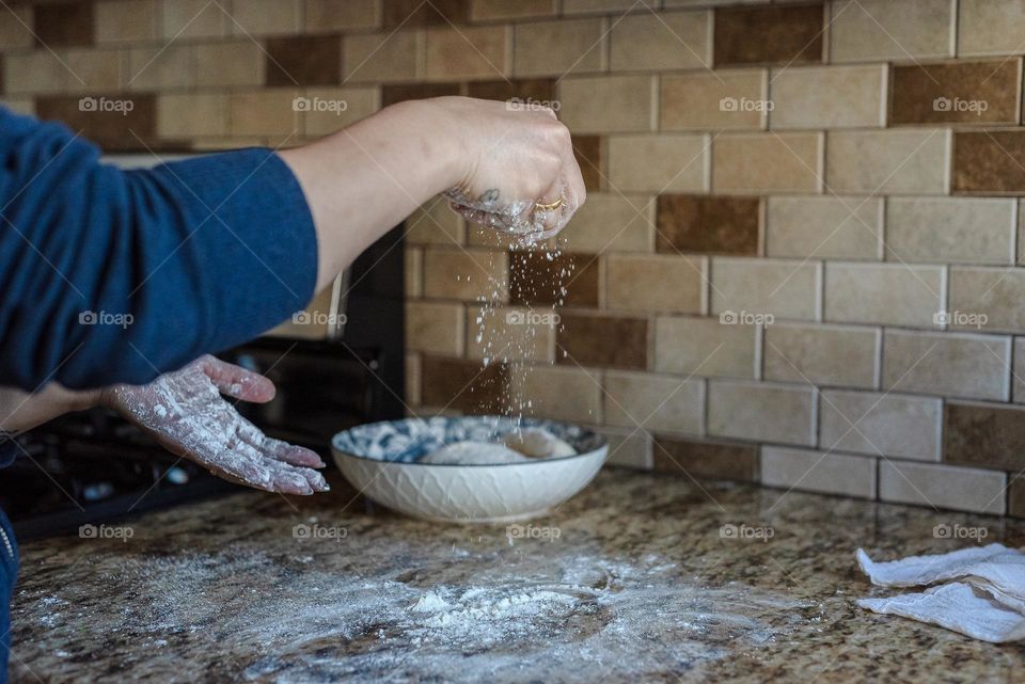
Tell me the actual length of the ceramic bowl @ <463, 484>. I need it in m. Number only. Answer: 0.25
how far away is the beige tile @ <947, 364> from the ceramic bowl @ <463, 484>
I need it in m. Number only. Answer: 0.51
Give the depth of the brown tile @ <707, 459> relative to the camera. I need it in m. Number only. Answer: 1.82
